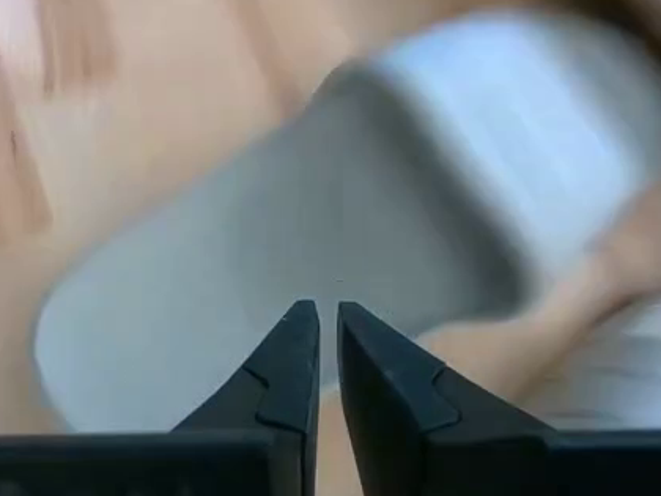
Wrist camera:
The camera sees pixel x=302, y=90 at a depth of 0.210 meters.
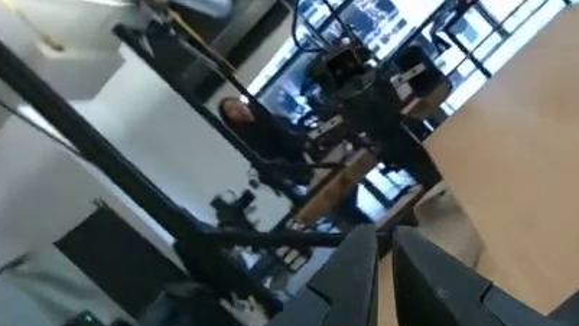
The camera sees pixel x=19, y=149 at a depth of 3.941 meters.
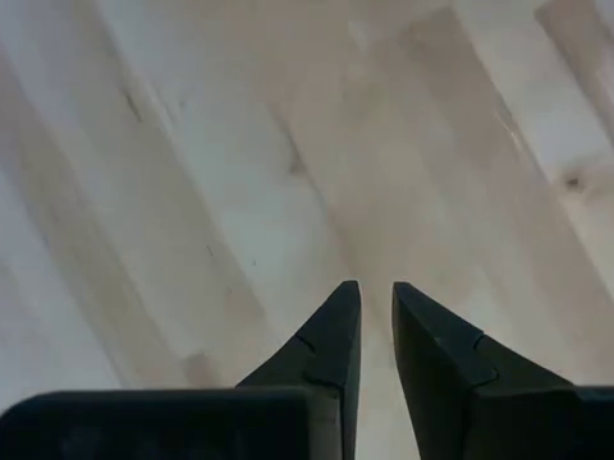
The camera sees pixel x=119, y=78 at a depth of 0.186 meters.
